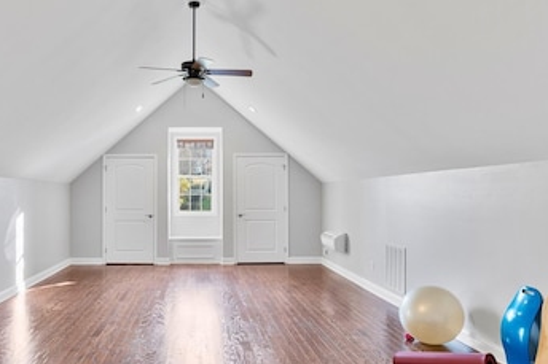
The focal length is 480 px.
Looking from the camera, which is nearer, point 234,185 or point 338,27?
point 338,27

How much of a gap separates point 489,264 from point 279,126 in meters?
3.99

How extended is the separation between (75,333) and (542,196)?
380cm

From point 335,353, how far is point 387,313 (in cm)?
160

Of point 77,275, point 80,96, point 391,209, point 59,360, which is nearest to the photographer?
point 59,360

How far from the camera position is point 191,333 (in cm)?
425

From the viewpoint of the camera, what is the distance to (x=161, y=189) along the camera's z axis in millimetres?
8504

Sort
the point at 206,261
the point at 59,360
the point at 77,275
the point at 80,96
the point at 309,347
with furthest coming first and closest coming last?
the point at 206,261 > the point at 77,275 > the point at 80,96 > the point at 309,347 > the point at 59,360

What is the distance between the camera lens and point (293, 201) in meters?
8.96

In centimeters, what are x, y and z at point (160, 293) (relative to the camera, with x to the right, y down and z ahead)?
(-149, 145, 597)

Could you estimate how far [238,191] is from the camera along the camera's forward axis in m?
8.77

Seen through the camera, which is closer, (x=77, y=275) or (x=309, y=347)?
(x=309, y=347)

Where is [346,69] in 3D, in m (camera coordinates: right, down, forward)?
(0.55, -0.91, 4.05)

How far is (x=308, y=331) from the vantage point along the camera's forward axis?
4.45 meters

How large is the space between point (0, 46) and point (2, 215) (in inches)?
118

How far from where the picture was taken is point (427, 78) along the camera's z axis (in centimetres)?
338

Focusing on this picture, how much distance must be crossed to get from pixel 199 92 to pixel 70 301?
4.56 metres

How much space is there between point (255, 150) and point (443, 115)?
5.40m

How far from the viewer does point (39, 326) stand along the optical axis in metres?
4.22

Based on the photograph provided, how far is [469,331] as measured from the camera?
13.9 ft

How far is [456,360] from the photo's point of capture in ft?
10.5

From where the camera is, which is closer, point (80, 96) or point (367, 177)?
point (80, 96)

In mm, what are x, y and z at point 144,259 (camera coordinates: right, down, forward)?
(-2403, 1442, 8443)
